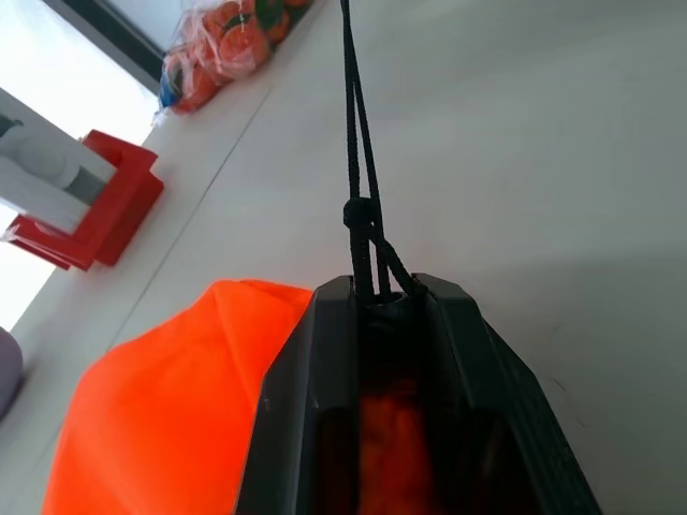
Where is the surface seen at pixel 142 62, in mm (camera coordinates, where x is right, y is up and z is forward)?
(-420, 412, 877)

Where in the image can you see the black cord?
(361, 138)

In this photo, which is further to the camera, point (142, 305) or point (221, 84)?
point (221, 84)

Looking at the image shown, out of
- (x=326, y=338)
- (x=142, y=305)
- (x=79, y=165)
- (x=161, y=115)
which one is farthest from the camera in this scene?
(x=161, y=115)

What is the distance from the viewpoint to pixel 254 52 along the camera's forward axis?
38.5 centimetres

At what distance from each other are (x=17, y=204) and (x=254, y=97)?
22.7cm

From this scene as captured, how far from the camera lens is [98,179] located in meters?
0.400

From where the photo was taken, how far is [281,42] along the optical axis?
16.87 inches

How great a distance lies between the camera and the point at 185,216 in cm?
33.6

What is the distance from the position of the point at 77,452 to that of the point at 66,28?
0.969 meters

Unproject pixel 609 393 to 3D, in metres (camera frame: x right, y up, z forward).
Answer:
(0.052, -0.026, 0.081)

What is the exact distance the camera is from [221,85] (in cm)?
48.3

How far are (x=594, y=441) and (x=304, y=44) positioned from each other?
0.380 m

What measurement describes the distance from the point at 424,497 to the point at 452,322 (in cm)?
2.9

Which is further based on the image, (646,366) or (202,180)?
(202,180)

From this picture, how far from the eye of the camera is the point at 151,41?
891 mm

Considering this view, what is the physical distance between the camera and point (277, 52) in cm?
41.8

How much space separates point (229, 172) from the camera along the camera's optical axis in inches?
12.77
